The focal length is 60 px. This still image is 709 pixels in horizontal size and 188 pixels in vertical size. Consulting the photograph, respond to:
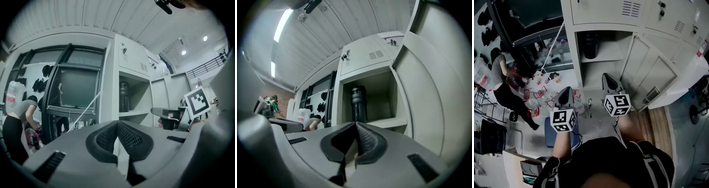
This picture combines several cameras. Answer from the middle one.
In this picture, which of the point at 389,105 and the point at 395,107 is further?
the point at 389,105

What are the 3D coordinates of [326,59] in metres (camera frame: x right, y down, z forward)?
(-1.018, -1.250, 1.670)

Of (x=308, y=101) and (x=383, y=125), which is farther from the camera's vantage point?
(x=308, y=101)

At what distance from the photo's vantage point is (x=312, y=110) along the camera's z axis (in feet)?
5.76

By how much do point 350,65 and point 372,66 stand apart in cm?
13.5

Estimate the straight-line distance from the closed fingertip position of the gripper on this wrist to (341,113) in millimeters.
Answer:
147

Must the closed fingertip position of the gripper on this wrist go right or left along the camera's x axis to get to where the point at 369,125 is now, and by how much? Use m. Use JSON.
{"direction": "right", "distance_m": 0.033}

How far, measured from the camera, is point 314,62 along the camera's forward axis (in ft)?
5.72

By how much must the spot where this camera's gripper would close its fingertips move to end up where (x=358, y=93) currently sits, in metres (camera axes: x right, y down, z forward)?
(0.024, -0.061, 0.193)

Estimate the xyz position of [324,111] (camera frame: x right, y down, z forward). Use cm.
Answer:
(-89.9, 50.0, 145.1)

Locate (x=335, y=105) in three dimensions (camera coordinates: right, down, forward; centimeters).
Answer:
(-8.9, 4.8, 24.0)

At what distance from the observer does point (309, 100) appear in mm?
2119

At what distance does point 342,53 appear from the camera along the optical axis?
1.384ft

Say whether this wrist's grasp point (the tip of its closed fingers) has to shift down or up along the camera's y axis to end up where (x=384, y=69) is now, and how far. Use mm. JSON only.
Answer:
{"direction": "up", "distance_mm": 163}

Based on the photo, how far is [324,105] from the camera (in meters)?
1.49

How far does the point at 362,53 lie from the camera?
300mm

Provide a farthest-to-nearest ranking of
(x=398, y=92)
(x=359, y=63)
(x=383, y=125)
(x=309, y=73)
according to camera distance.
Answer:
(x=309, y=73) > (x=359, y=63) > (x=398, y=92) > (x=383, y=125)

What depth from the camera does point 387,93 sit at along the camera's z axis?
0.53 m

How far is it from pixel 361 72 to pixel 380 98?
1.415 feet

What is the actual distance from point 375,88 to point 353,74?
0.26 metres

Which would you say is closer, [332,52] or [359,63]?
[359,63]

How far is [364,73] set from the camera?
0.25 m

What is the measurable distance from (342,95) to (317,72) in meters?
2.24

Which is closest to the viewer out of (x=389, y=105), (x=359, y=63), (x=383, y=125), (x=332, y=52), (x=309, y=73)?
(x=383, y=125)

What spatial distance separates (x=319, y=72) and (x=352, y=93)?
7.210ft

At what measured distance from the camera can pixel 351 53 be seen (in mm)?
355

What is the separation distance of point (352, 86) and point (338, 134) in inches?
13.01
